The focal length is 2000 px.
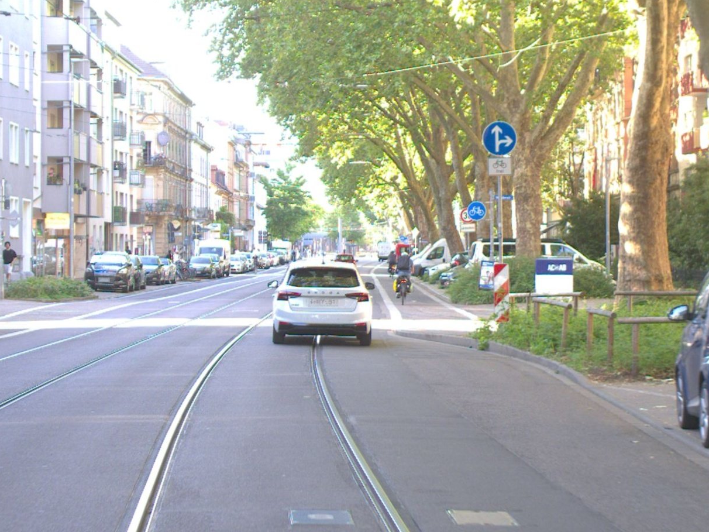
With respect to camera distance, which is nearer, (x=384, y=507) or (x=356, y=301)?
(x=384, y=507)

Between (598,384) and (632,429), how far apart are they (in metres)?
6.50

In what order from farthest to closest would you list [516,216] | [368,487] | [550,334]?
[516,216] > [550,334] > [368,487]

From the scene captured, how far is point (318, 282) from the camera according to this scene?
33589 millimetres

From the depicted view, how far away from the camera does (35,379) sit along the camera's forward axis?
2479 centimetres

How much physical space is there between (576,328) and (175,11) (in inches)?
1409

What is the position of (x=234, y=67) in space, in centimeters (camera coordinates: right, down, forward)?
(-456, -749, 7614)

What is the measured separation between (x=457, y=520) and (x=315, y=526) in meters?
0.96

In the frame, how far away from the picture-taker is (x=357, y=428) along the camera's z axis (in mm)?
17888

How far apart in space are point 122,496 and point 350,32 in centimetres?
5403

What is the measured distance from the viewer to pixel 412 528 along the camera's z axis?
36.4 feet

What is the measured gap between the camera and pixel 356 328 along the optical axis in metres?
33.5

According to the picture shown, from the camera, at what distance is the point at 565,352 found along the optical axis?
3030 centimetres

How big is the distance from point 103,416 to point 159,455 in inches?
141

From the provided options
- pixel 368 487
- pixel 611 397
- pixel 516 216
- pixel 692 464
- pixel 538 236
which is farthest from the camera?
pixel 516 216

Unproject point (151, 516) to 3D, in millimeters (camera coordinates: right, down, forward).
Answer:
(-1205, 1475, 11866)

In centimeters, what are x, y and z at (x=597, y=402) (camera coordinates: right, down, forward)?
(266, 149, 2196)

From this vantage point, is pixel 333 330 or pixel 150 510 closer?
pixel 150 510

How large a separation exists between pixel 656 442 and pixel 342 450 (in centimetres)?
300

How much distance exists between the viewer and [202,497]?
12661 mm

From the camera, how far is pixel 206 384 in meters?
23.8

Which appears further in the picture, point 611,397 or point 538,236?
point 538,236

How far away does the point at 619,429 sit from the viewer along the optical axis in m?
18.6
